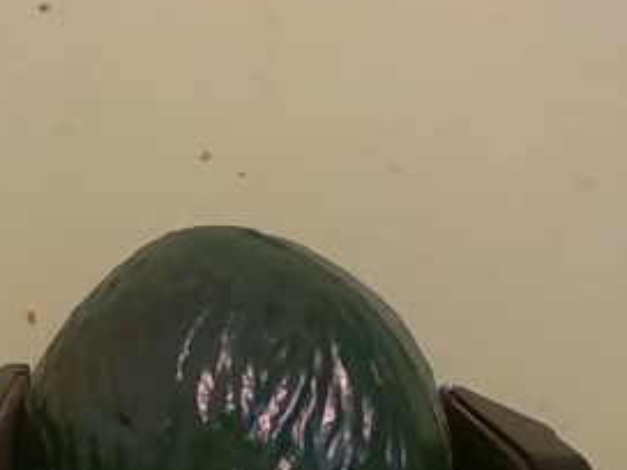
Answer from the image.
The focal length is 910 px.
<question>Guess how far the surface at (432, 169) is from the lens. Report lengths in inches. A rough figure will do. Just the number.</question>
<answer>7</answer>
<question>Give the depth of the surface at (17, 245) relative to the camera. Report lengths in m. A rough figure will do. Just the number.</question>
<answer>0.16</answer>
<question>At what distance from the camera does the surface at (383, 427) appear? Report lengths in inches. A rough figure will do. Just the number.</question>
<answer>4</answer>
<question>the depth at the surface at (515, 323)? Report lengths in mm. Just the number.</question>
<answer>173</answer>
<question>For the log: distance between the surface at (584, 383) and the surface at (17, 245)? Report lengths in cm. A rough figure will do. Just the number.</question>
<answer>11</answer>
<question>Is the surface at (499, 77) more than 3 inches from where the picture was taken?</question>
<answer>Yes.</answer>
